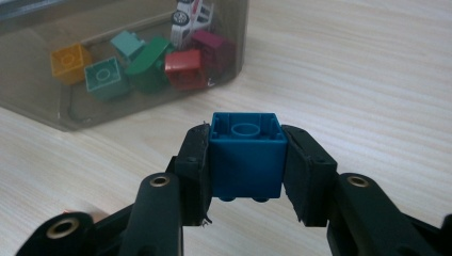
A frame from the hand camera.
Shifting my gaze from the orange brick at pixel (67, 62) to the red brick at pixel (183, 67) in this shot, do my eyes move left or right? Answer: right
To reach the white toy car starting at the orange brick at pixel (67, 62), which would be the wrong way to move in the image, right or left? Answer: left
